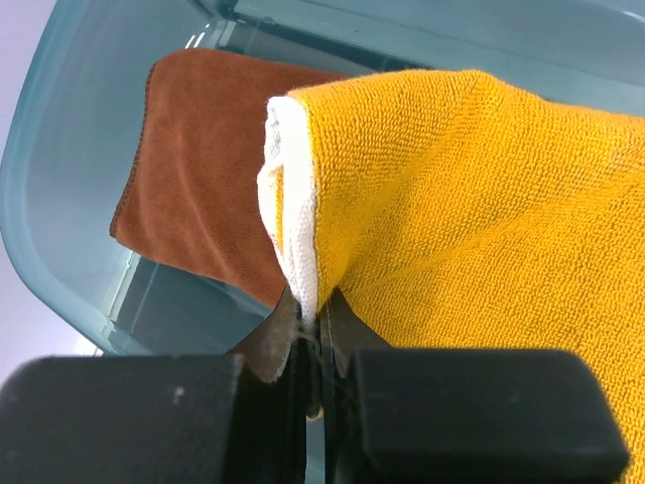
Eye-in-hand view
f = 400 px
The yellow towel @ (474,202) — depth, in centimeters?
Around 14.4 cm
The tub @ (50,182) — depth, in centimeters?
Around 27.0 cm
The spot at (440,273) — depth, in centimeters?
Around 15.0 cm
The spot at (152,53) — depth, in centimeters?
Around 30.4 cm
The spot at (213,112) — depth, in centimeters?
Around 25.9 cm
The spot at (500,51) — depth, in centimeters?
Around 23.5 cm
